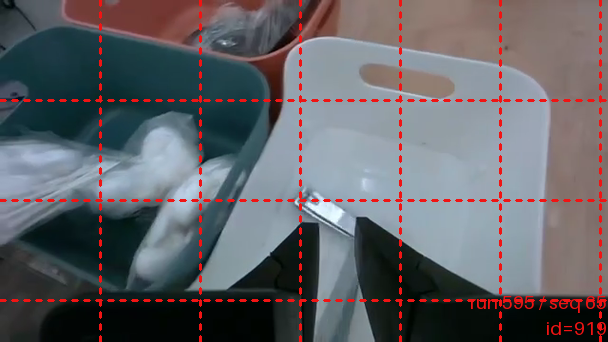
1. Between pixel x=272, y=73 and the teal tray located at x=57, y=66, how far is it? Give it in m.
0.176 metres
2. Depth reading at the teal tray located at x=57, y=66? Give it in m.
0.232 metres
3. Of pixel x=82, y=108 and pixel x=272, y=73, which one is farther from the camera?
pixel x=82, y=108
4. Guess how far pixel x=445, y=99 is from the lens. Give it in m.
0.186 metres
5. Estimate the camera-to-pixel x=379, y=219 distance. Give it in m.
0.209 metres
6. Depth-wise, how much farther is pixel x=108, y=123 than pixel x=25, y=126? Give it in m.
0.040 metres
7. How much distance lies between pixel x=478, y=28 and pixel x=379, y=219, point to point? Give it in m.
0.213 metres
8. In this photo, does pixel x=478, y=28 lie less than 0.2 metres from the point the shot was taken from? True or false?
false
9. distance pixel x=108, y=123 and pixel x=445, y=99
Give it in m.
0.272 metres
